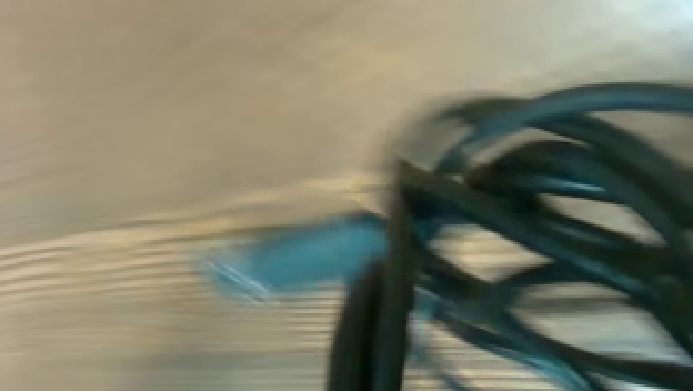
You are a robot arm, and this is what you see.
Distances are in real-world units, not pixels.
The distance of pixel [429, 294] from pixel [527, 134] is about 7.1 centimeters.
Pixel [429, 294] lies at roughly 26.7 centimeters from the camera.
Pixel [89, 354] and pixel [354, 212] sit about 20.6 centimeters from each other.
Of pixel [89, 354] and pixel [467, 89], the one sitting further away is pixel [89, 354].
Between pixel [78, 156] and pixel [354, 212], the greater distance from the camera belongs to pixel [78, 156].
